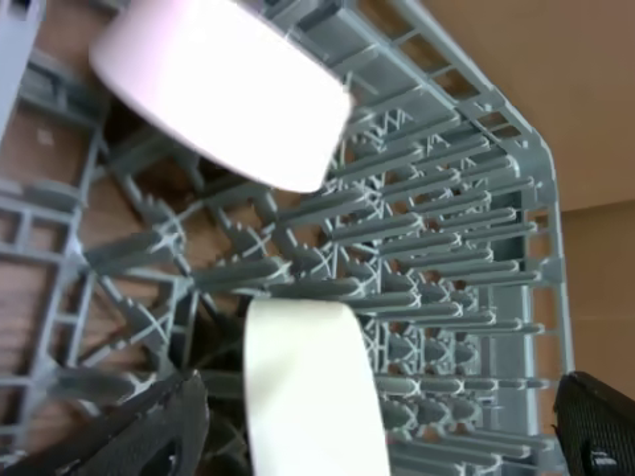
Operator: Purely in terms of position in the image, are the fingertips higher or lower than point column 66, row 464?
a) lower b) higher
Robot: b
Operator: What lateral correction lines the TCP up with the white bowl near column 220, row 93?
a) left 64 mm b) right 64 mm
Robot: a
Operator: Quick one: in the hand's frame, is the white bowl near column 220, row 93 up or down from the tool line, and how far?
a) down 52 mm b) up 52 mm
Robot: b
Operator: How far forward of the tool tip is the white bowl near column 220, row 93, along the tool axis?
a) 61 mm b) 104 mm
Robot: b
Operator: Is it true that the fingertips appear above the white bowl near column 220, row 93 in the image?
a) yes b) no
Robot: b
